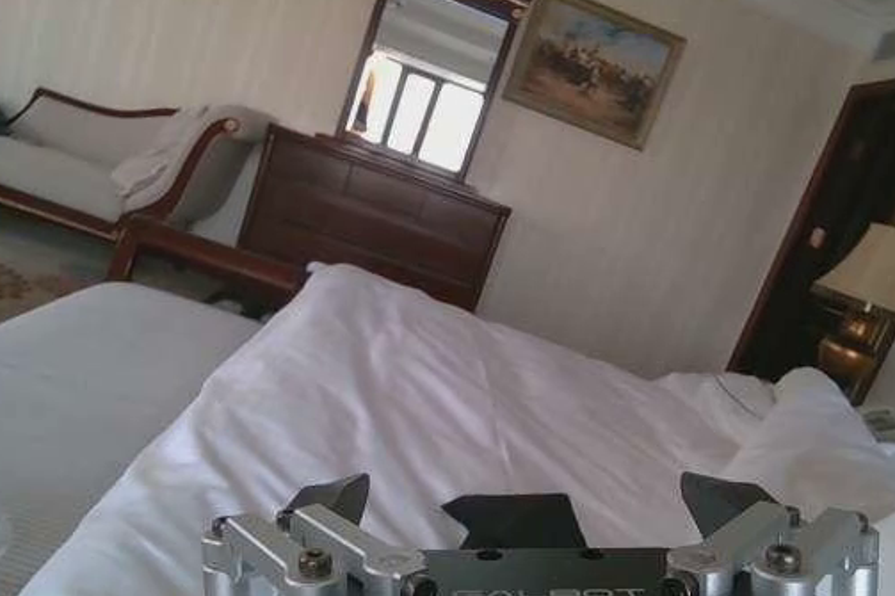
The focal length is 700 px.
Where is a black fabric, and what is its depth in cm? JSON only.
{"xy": [511, 522], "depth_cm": 71.6}
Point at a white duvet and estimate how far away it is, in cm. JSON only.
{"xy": [376, 379], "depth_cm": 109.9}
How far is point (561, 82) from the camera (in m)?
3.600
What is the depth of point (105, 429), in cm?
99.9
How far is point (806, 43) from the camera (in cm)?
367.1
